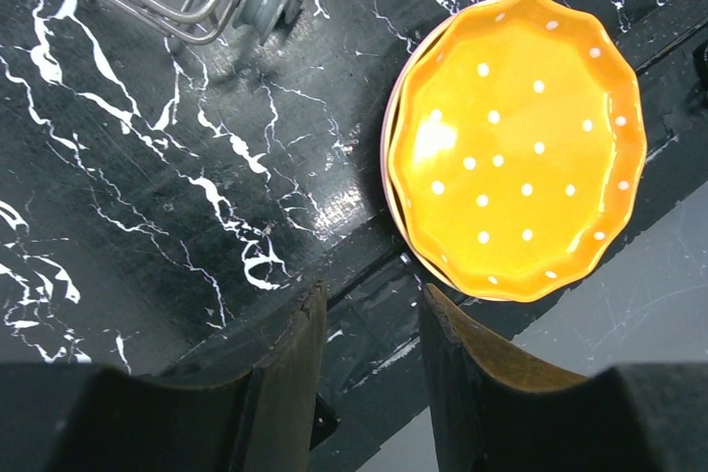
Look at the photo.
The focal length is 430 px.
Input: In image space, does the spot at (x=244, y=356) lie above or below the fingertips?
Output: below
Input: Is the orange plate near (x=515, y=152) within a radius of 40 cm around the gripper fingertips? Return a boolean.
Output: true
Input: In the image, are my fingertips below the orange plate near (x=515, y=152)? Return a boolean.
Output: true
